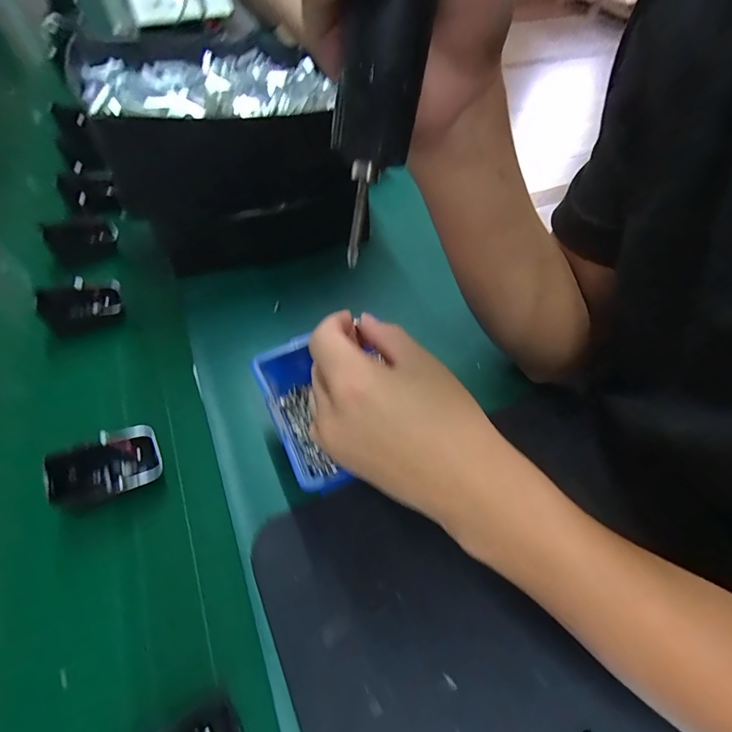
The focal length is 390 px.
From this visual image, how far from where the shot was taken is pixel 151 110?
1.125 feet

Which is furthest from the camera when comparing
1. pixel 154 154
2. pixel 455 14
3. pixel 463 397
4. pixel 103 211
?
pixel 103 211

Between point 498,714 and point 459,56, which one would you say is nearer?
point 459,56

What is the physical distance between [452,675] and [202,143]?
15.90 inches

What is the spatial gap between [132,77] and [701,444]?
55.2 cm

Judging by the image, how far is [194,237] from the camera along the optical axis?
0.371 meters

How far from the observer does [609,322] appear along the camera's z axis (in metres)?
0.276

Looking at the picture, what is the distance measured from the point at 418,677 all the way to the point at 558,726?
0.079 m

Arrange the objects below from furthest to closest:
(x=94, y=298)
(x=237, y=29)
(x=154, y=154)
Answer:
1. (x=237, y=29)
2. (x=94, y=298)
3. (x=154, y=154)

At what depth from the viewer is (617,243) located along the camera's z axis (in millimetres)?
250

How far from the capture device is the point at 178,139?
29.9 cm

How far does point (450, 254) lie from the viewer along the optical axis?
0.256 meters

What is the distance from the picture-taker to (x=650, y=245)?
0.231 m

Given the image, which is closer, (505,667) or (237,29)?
(505,667)

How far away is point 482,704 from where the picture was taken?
222mm

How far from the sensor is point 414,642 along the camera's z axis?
0.238 metres

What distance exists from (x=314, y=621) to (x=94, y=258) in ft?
1.436

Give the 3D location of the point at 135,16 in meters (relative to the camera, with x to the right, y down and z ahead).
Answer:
(-0.567, -0.860, 0.965)

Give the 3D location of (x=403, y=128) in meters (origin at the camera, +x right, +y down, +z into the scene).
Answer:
(0.016, -0.098, 0.163)

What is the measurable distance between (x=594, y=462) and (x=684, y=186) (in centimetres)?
17.8

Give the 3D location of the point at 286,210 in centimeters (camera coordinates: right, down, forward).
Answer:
(-7.8, -15.3, 38.6)

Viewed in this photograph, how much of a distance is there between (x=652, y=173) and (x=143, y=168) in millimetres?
347

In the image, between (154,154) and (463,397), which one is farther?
(154,154)
